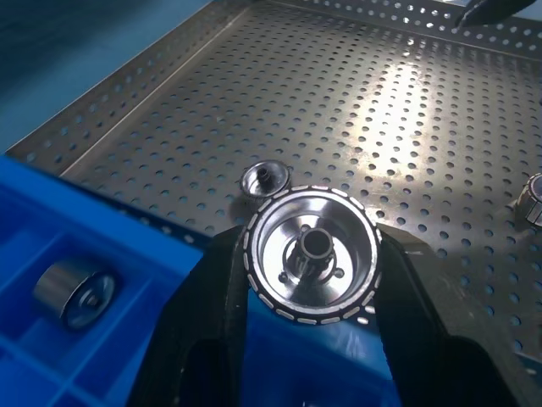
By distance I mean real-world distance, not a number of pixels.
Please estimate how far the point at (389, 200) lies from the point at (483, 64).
Somewhere around 26.1 centimeters.
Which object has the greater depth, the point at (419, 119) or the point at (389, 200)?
The point at (419, 119) is more distant.
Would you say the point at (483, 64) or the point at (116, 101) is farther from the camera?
The farther one is the point at (483, 64).
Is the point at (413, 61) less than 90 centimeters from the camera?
Yes.
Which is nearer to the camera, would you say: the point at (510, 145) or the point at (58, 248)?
The point at (58, 248) is closer to the camera.
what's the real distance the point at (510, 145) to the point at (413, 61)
It's about 14.6 centimeters.
